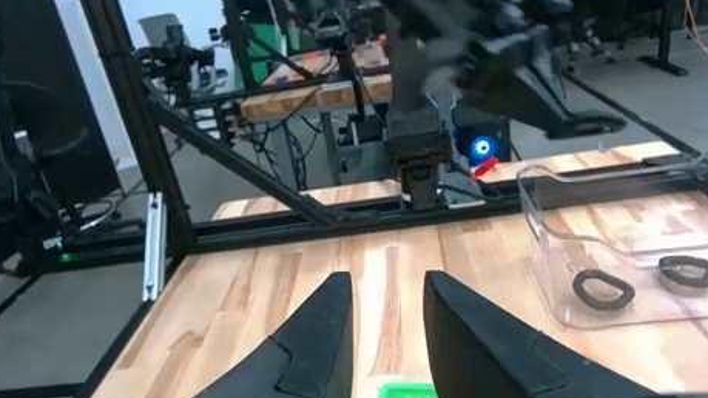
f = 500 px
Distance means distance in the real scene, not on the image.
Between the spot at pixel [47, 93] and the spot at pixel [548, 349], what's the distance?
Looks like 307.1 cm.
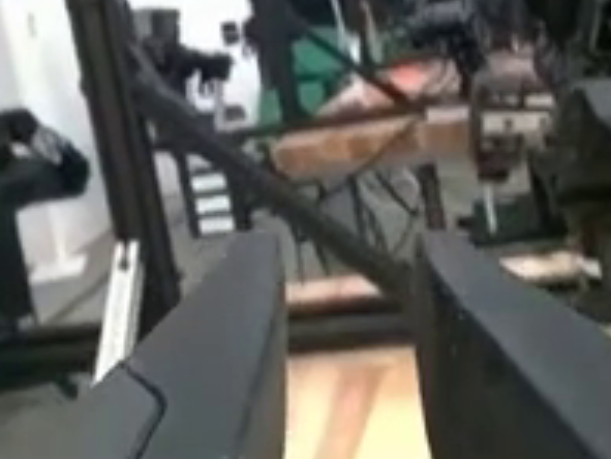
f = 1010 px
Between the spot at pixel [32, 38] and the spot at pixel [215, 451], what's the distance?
Looks like 395.9 cm.
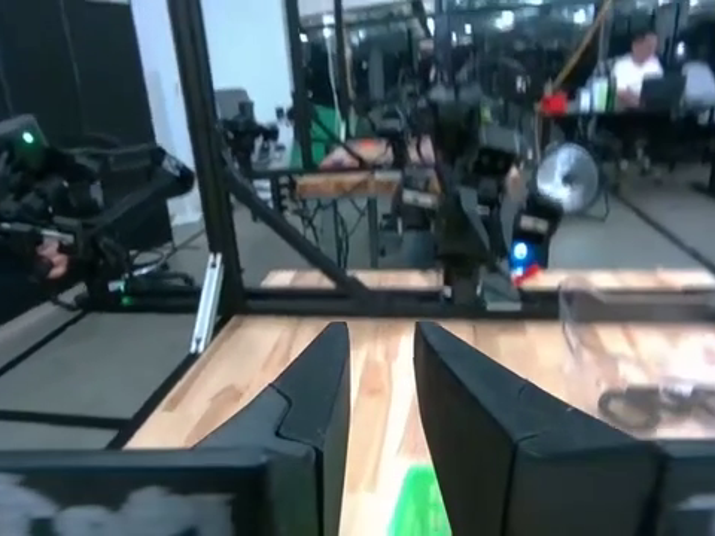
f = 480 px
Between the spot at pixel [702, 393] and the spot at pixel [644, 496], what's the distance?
Looks like 61.3 cm.
